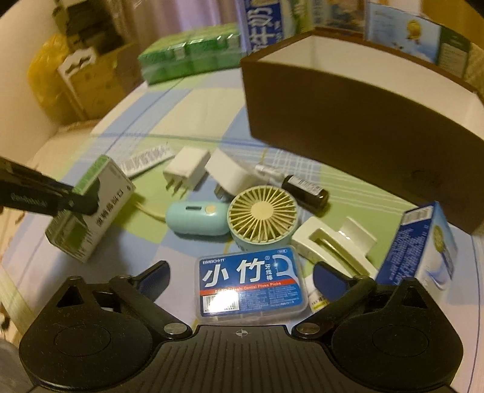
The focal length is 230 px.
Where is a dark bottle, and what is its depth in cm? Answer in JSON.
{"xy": [311, 197], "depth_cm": 21.5}
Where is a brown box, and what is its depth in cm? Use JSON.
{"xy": [378, 113], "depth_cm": 17.2}
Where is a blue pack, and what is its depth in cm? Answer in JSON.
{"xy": [251, 287], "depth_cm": 16.0}
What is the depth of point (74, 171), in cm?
34.2
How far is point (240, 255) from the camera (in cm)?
17.7
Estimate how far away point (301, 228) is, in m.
0.189
